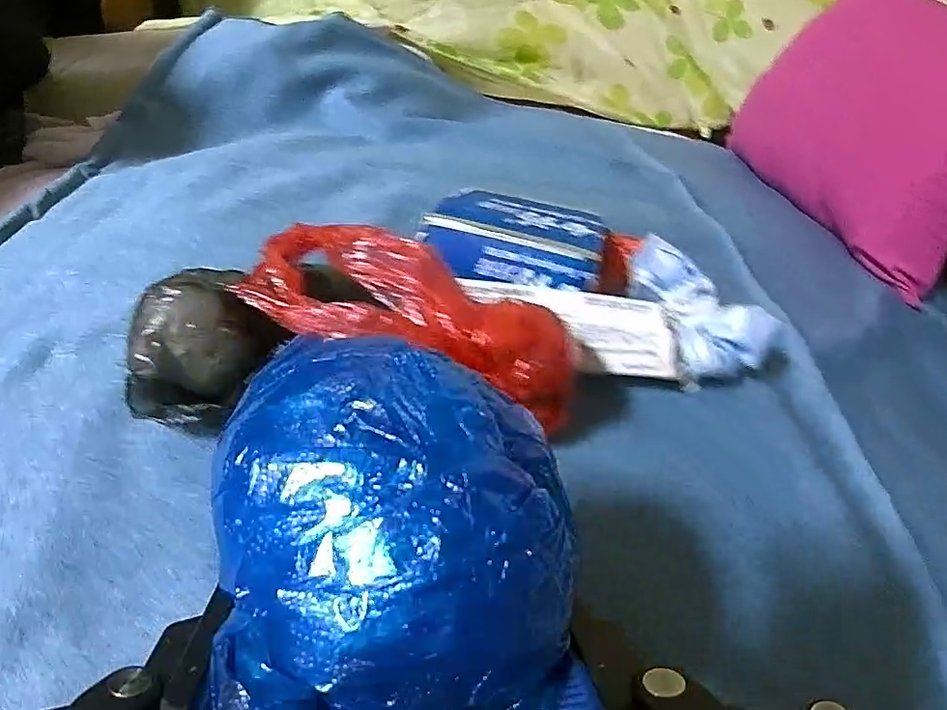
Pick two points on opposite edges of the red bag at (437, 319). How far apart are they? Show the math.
Actual span ≈ 12.2 cm
Opposite edges: (262, 249), (572, 374)
Span in the image = √((572 - 262)² + (374 - 249)²) = 334 px
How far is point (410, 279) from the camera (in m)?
0.19
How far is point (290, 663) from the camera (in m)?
0.07
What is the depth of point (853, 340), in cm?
29.1
